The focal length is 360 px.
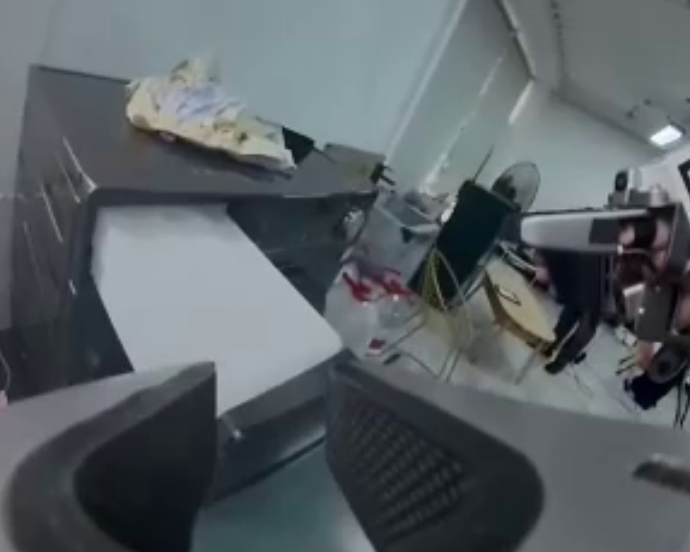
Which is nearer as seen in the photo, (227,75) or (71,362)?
(71,362)

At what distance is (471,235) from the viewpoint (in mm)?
3000

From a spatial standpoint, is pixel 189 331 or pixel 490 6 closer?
pixel 189 331

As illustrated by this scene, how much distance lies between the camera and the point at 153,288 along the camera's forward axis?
30.7cm

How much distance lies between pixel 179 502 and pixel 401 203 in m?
2.324

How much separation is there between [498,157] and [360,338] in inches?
208.17

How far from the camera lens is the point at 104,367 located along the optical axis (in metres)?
0.441

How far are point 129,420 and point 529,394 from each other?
3.278 meters

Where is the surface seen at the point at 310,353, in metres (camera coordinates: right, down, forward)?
(-0.033, 0.076, 0.362)

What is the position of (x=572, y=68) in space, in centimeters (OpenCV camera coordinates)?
(343.2, -274.5, 441.0)

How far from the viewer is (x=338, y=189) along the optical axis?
638 millimetres

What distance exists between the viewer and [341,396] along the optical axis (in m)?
0.100

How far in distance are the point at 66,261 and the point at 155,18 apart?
834mm

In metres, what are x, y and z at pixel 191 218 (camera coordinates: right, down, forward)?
(-0.181, -0.065, 0.401)

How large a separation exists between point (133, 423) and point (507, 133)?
6.445 m

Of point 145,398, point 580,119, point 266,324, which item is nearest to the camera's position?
point 145,398

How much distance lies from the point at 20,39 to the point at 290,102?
1046 mm

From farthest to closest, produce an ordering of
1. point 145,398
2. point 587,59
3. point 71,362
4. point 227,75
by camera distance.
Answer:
point 587,59, point 227,75, point 71,362, point 145,398

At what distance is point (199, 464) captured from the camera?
9.3 cm

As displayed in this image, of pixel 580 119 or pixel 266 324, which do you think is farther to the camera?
pixel 580 119

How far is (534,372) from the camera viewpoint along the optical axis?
3.171 m

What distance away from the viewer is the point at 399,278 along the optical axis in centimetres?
188.1

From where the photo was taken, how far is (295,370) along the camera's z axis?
338 millimetres
